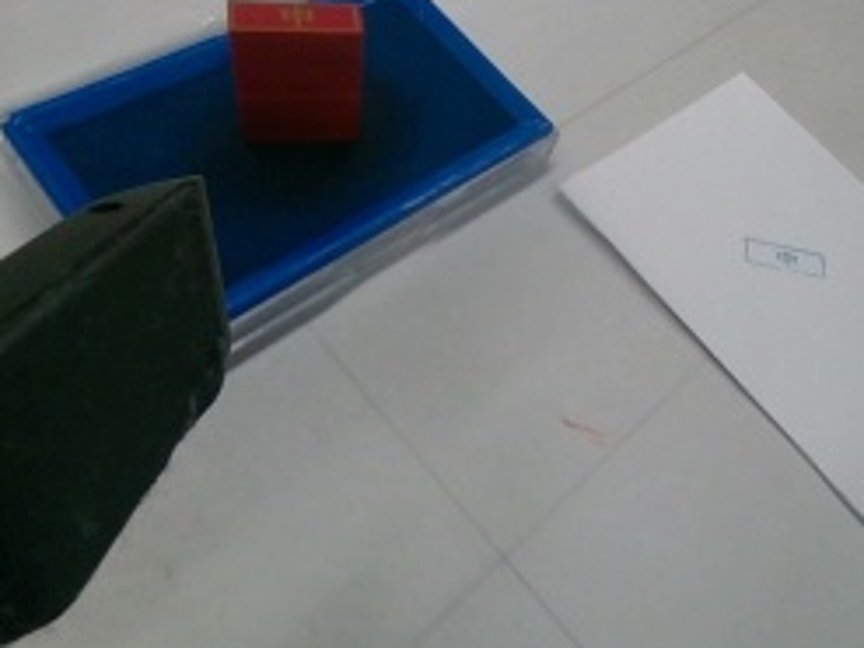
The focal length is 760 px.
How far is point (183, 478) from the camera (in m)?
0.183
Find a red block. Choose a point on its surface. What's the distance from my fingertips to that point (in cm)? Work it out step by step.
Where the fingertips would meet: pixel (579, 243), depth ≈ 10.8 cm
Red block: pixel (295, 40), depth ≈ 19.0 cm
Ahead = object depth - fingertip depth = 19.0 - 10.8 = 8.2 cm
Right of the fingertips ≈ -6.8 cm
Down from the fingertips ≈ -5.5 cm
Distance = √(ahead² + right² + down²) = √(8.2² + (-6.8)² + (-5.5)²) = 12.0 cm
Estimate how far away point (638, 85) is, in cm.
28.5
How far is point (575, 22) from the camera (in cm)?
29.4
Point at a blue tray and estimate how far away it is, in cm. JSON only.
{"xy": [306, 197], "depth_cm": 21.2}
